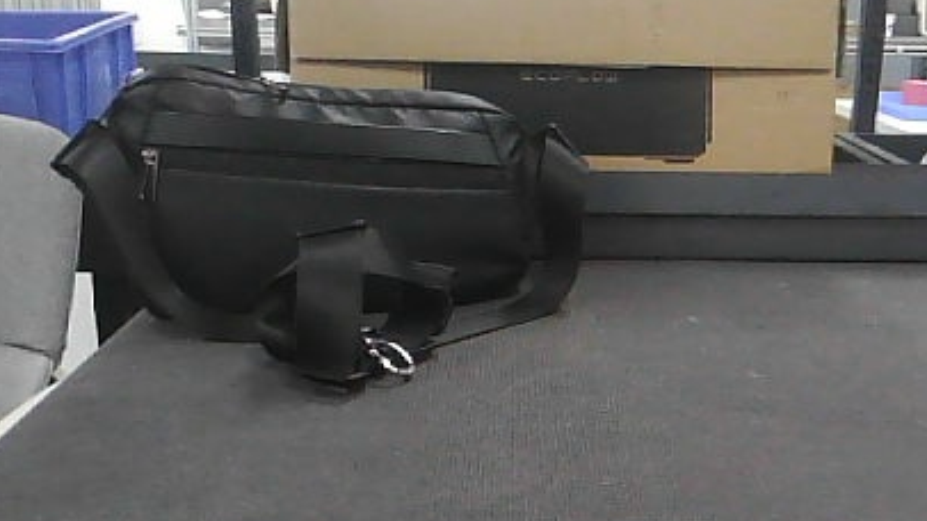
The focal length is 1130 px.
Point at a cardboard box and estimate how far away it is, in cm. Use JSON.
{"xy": [670, 33], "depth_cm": 90.6}
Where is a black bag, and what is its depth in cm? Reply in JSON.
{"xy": [350, 247], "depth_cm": 66.4}
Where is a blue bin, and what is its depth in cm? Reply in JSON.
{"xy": [55, 67], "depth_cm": 140.4}
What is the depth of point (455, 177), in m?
0.788
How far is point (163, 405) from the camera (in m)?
0.629
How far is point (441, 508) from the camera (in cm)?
51.0
